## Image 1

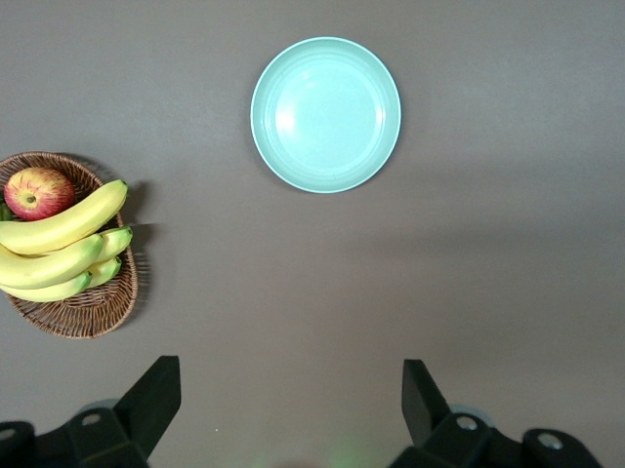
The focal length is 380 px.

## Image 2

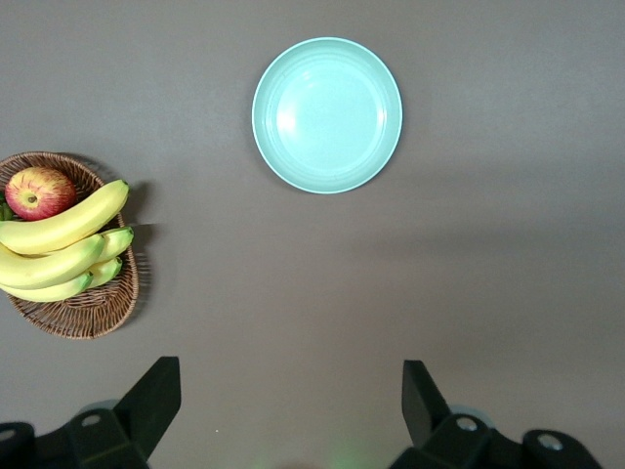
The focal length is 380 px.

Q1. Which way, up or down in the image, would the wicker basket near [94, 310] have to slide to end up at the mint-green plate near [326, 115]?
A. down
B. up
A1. B

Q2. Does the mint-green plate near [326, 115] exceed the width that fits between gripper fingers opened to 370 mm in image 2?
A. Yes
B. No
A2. B

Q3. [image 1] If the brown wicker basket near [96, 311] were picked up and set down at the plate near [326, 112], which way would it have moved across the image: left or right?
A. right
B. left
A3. A

